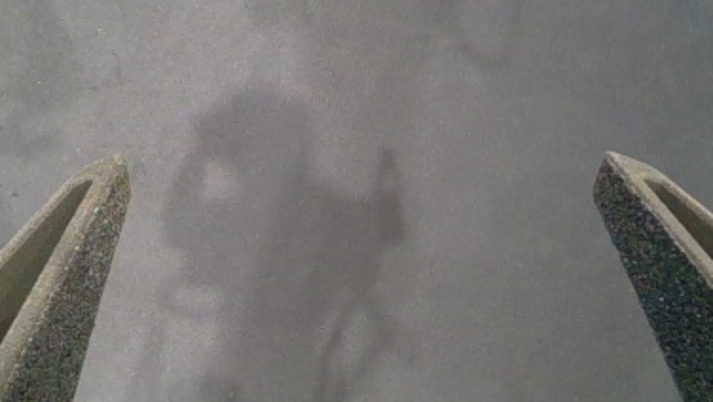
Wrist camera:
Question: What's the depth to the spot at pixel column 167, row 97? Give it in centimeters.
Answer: 32.0

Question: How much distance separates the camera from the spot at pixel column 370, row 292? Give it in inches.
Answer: 14.2

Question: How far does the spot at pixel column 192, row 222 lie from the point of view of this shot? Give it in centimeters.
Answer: 33.4

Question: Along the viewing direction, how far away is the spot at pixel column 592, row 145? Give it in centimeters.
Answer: 36.7

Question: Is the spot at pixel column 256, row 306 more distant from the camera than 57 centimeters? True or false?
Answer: False

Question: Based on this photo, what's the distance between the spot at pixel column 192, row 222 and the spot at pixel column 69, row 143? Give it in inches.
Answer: 3.1

